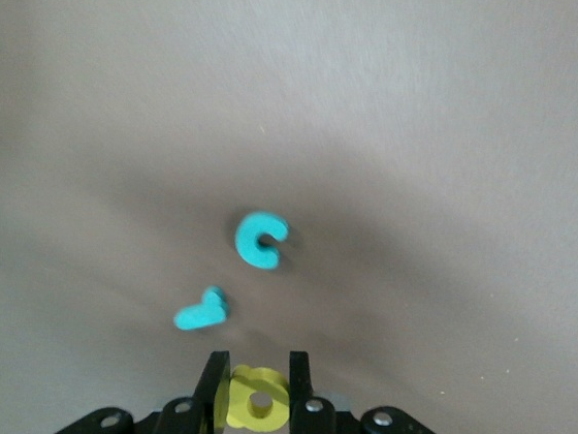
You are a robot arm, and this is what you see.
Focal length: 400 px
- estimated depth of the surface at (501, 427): 0.204 m
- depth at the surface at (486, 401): 0.201 m
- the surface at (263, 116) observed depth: 0.176 m
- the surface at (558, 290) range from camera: 0.186 m
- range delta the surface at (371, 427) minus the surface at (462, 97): -0.064 m
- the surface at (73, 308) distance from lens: 0.203 m
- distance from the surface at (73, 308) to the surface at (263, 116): 0.138 m
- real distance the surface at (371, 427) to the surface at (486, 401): 0.129 m
